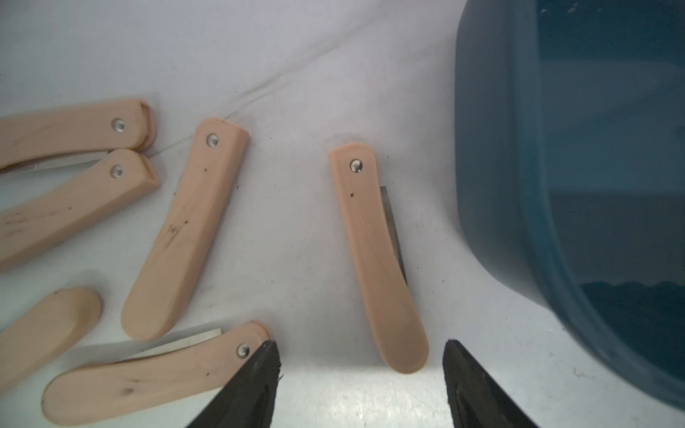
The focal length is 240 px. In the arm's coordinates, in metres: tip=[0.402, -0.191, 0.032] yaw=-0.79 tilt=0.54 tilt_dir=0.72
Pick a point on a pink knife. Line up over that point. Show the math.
Pink knife: pixel (373, 259)
Going straight down, the gripper lands at: (353, 334)
Gap right in the image ≈ 0.009 m
Gap up in the image ≈ 0.033 m
Image right, in the arm's axes = (cos(yaw), sin(yaw)) = (cos(-0.79), sin(-0.79)) = (0.704, -0.710)
Image up, in the arm's axes = (-sin(yaw), cos(yaw)) = (0.710, 0.704)
Move = gap right * image right + gap up * image up = 0.009 * (0.704, -0.710) + 0.033 * (0.710, 0.704) = (0.030, 0.017) m
Target = tip + move = (0.402, -0.191) + (0.030, 0.017) = (0.432, -0.174) m
Length of the move = sqrt(0.030^2 + 0.017^2) = 0.034 m
Already lined up (within 0.02 m)? 0.034 >= 0.02, so no
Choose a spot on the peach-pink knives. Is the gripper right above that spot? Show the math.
Peach-pink knives: pixel (186, 222)
Going straight down, the gripper lands at: (353, 334)
Gap right in the image ≈ -0.071 m
Gap up in the image ≈ 0.048 m
Image right, in the arm's axes = (cos(yaw), sin(yaw)) = (cos(-0.79), sin(-0.79)) = (0.704, -0.710)
Image up, in the arm's axes = (-sin(yaw), cos(yaw)) = (0.710, 0.704)
Move = gap right * image right + gap up * image up = -0.071 * (0.704, -0.710) + 0.048 * (0.710, 0.704) = (-0.016, 0.084) m
Target = tip + move = (0.402, -0.191) + (-0.016, 0.084) = (0.386, -0.107) m
Length of the move = sqrt((-0.016)^2 + 0.084^2) = 0.086 m
Lined up (within 0.02 m)? 0.086 >= 0.02, so no
